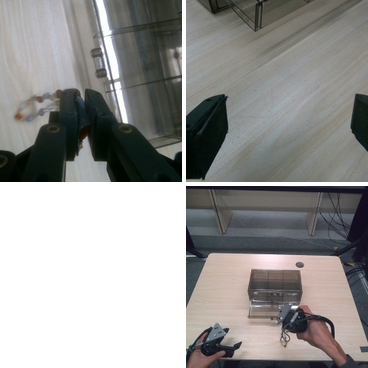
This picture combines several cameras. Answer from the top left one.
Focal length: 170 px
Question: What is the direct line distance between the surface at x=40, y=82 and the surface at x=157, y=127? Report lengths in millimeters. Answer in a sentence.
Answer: A string stretched from the surface at x=40, y=82 to the surface at x=157, y=127 would measure 190 millimeters.

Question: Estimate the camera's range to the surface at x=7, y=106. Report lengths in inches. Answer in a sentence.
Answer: The camera sees the surface at x=7, y=106 at a depth of 7.5 inches.

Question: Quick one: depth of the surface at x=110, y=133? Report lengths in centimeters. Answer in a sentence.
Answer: The z-distance from the camera to the surface at x=110, y=133 is 7.4 centimeters.

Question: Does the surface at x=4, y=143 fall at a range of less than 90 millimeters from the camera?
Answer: no

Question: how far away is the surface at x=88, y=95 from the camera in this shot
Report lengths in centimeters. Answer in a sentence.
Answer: In this image, the depth of the surface at x=88, y=95 is roughly 9.6 centimeters.

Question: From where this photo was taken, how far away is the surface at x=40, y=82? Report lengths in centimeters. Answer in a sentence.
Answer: The surface at x=40, y=82 lies at roughly 20.8 centimeters from the camera.

